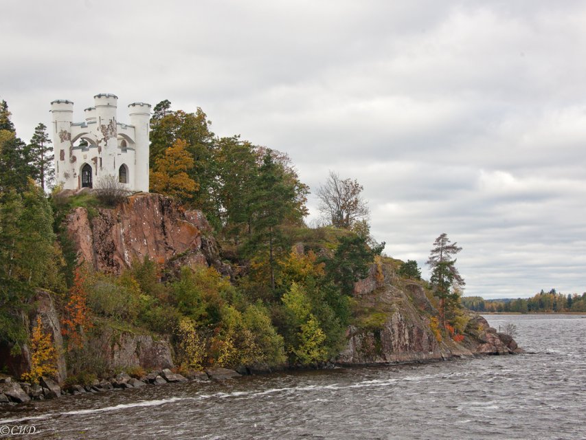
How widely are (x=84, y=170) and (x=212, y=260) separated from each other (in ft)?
56.5

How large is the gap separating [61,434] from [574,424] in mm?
28434

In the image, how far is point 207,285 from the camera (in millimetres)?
61005

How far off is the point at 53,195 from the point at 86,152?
9003 millimetres

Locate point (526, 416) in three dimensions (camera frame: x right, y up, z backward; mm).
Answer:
(14377, -12073, -38906)

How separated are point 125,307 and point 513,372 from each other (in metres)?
36.7

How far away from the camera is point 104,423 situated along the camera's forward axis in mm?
34858

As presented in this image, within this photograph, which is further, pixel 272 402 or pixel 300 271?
pixel 300 271

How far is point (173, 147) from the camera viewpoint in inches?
3081

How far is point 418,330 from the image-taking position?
72812mm

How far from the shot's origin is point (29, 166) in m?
73.8

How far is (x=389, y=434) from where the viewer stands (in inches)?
1346

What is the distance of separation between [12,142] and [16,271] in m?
31.9

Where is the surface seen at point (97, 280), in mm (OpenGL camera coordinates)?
(-16852, -5177, -54574)

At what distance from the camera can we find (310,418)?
37.9 m

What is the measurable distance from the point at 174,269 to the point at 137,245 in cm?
465

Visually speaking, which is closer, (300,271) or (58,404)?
(58,404)

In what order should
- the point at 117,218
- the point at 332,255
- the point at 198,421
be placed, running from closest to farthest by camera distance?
the point at 198,421, the point at 117,218, the point at 332,255

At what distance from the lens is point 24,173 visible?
69880mm

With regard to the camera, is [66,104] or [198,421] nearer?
[198,421]

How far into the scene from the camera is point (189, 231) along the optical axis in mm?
69487

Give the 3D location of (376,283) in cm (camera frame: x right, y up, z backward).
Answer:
(1003, -767, -7633)

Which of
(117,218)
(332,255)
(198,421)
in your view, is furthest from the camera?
(332,255)
